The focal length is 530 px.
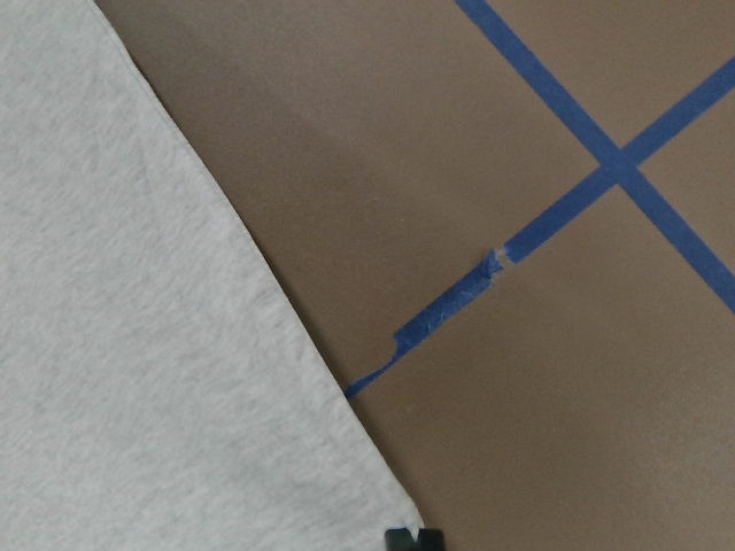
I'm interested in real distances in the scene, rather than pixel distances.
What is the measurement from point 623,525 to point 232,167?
22.4 cm

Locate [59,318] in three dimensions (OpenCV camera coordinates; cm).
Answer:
(-14.4, 2.1, 24.6)

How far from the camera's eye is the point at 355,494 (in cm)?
21.3

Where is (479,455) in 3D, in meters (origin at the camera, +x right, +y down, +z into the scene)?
(0.046, 0.075, 0.220)

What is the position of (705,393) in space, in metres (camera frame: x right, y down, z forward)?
(0.134, 0.048, 0.211)

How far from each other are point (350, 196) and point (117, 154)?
0.114 m

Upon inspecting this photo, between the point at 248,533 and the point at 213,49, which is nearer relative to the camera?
the point at 248,533

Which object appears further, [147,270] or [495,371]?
[147,270]

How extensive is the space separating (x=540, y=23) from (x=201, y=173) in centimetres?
16.5

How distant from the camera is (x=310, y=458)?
219 mm

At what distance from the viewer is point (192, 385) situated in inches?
9.22

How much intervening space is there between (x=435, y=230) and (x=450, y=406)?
7.5cm

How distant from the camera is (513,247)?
0.225 meters

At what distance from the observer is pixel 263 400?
0.226 m

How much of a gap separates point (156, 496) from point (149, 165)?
5.88 inches

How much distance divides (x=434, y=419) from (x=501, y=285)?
6.3 centimetres

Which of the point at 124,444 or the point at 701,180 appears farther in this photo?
the point at 124,444

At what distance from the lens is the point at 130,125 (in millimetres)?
251

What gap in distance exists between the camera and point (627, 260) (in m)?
0.219

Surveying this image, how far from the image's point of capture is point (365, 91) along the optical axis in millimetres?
238

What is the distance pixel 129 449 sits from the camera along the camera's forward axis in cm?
23.7
